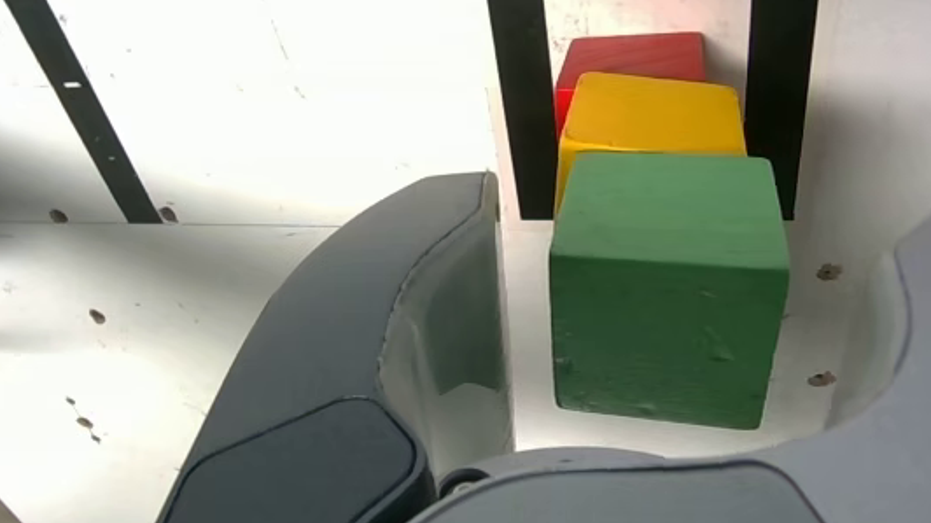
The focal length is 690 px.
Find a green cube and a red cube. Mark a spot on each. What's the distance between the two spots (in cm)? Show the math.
Green cube: pixel (667, 254), depth ≈ 11.2 cm
Red cube: pixel (648, 56), depth ≈ 19.8 cm
Gap across the image ≈ 5.8 cm
Depth gap = 19.8 - 11.2 = 8.6 cm
Total distance = sqrt(gap across the image^2 + depth gap^2) = sqrt(5.8^2 + 8.6^2) = 10.4 cm
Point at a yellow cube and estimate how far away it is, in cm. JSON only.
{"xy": [622, 111], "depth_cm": 16.2}
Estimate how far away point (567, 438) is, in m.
0.33
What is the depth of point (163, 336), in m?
0.36
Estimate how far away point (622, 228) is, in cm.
11.9
